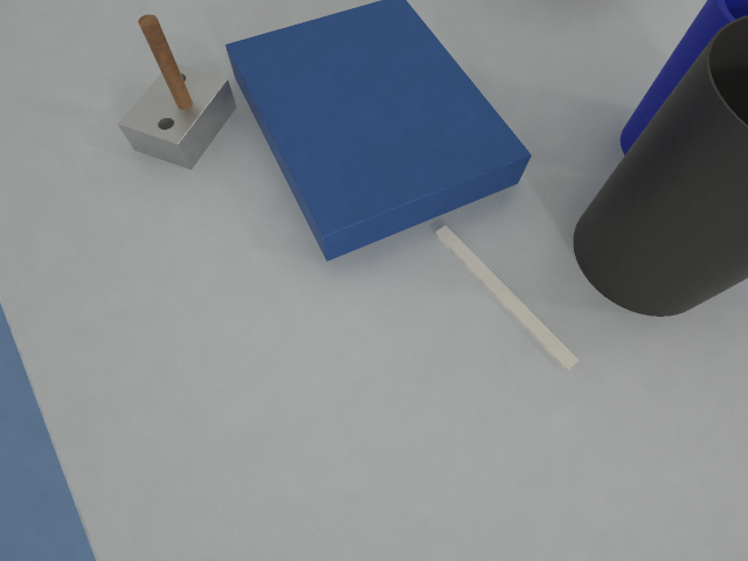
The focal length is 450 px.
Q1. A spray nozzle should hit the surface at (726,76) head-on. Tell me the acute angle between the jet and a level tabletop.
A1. 0°

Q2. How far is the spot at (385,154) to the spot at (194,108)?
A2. 13 cm

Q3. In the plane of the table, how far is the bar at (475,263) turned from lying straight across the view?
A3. 52°

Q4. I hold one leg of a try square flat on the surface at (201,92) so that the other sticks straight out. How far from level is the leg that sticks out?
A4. 90°

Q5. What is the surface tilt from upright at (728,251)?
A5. 1°

